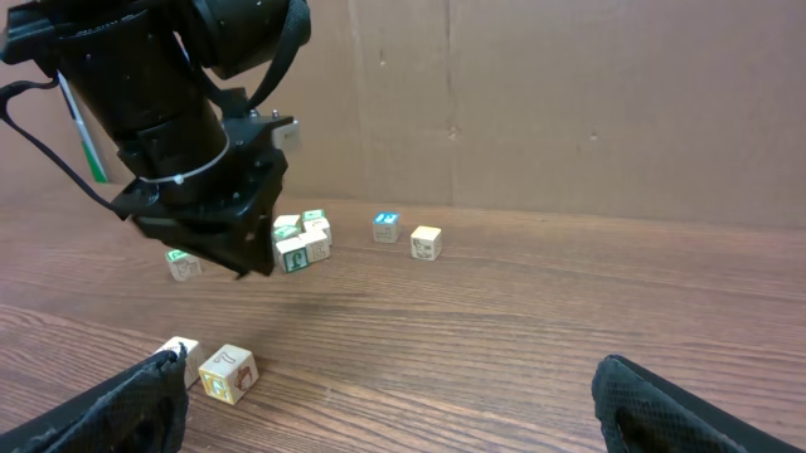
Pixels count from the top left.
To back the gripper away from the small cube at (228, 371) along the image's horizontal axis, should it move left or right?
right

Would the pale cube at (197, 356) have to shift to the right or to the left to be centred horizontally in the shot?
right

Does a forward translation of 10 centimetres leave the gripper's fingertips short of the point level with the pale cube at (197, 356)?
yes

